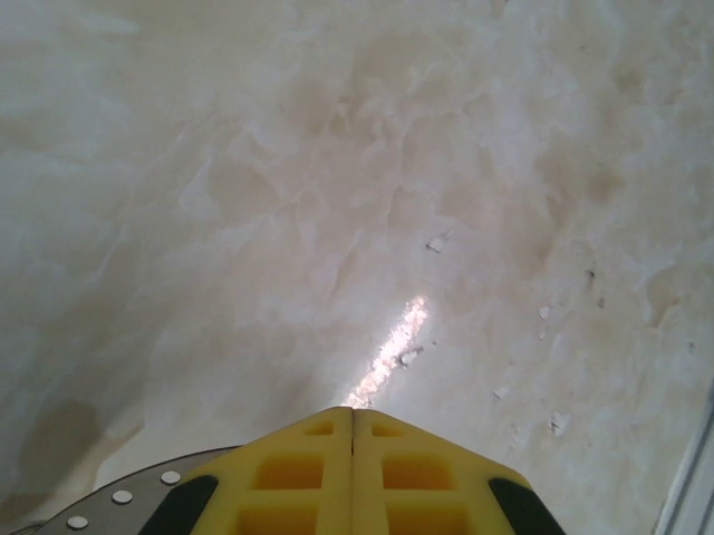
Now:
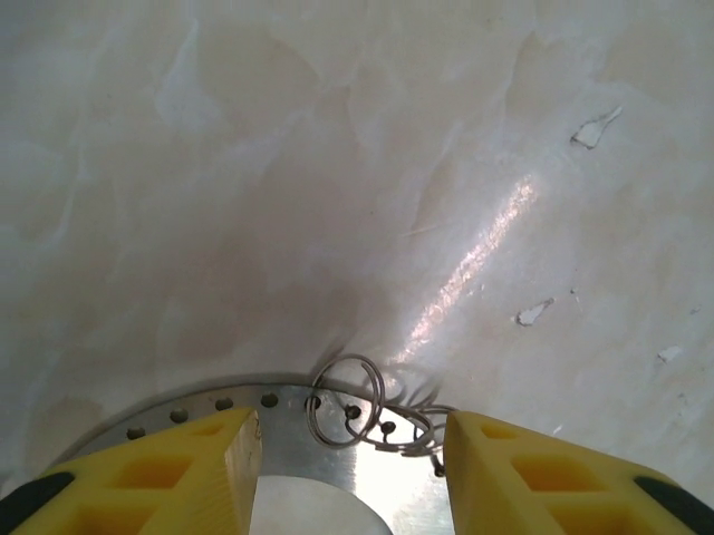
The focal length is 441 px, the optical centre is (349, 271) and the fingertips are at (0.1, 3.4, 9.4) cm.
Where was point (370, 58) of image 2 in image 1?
[310, 189]
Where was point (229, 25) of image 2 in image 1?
[229, 162]
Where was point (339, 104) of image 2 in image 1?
[290, 211]
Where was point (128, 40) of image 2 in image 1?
[168, 163]
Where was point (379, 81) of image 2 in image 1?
[314, 202]
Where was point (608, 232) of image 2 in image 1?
[453, 305]
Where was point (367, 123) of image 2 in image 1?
[306, 224]
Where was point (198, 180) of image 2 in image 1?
[197, 249]
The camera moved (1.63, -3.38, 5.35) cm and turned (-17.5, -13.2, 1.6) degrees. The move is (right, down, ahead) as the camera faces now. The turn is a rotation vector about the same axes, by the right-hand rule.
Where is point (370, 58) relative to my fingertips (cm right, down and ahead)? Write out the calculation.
Match in image 1: (310, 189)
Lens distortion: small
Without the rotation = (310, 189) rotated by (17.5, 13.2, -1.6) degrees = (410, 34)
Parallax in x = 410 - 370 = 40 px
Pixels from centre = 410 - 349 = 61 px
Depth = (focal length * move right - pixels from centre * move ahead) / parallax = (441 * 1.63 - 61 * 5.35) / 40 = (718.83 - 326.35) / 40 = 392.48 / 40 = 9.8 cm
Right of the camera = (x - centre x) * depth / focal length = (370 - 349) * 9.8 / 441 = 0.5 cm
Down from the camera = (y - centre y) * depth / focal length = (58 - 271) * 9.8 / 441 = -4.7 cm
From the fingertips = (right, down, depth) - fingertips = (0.5, -4.7, 9.8) - (0.1, 3.4, 9.4) = (0.4, -8.1, 0.4) cm
Would closing now pinch that exact spot? no
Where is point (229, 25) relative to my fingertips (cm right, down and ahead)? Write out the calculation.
Match in image 1: (229, 162)
Lens distortion: small
Without the rotation = (229, 162) rotated by (17.5, 13.2, -1.6) degrees = (320, 12)
Parallax in x = 320 - 229 = 91 px
Pixels from centre = 320 - 349 = -29 px
Depth = (focal length * move right - pixels from centre * move ahead) / parallax = (441 * 1.63 - (-29) * 5.35) / 91 = (718.83 - (-155.15)) / 91 = 873.98 / 91 = 9.6 cm
Right of the camera = (x - centre x) * depth / focal length = (229 - 349) * 9.6 / 441 = -2.6 cm
Down from the camera = (y - centre y) * depth / focal length = (25 - 271) * 9.6 / 441 = -5.4 cm
From the fingertips = (right, down, depth) - fingertips = (-2.6, -5.4, 9.6) - (0.1, 3.4, 9.4) = (-2.7, -8.8, 0.2) cm
Would closing now pinch that exact spot? no
